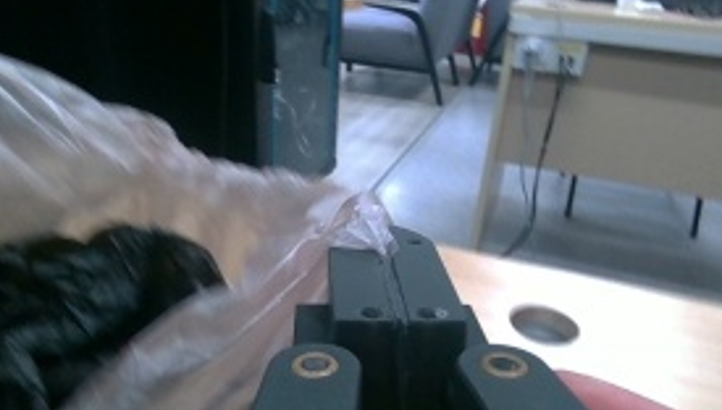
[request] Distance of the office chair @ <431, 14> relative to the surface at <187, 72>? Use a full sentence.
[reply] In the real scene, the surface at <187, 72> and the office chair @ <431, 14> are separated by 2036 millimeters, point to point.
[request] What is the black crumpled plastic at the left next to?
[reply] It is next to the clear, pinkish plastic bag.
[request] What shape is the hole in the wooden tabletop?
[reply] Round
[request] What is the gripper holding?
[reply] The edge of a clear plastic bag
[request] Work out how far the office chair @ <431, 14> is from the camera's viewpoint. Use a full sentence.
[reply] In this image, the depth of the office chair @ <431, 14> is roughly 3181 millimeters.
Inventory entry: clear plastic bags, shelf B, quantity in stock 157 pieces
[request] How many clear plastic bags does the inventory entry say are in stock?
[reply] The entry says there are 157 pieces in stock.
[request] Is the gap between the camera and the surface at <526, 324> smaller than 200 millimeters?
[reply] No.
